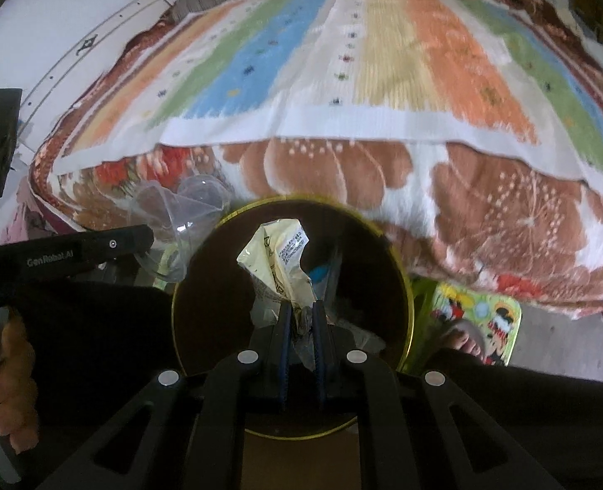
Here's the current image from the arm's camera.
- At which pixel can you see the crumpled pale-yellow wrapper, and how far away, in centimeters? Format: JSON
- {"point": [276, 255], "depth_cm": 12.8}
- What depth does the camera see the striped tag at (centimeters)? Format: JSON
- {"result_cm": null}
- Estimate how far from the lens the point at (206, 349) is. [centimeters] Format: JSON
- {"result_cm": 27.6}
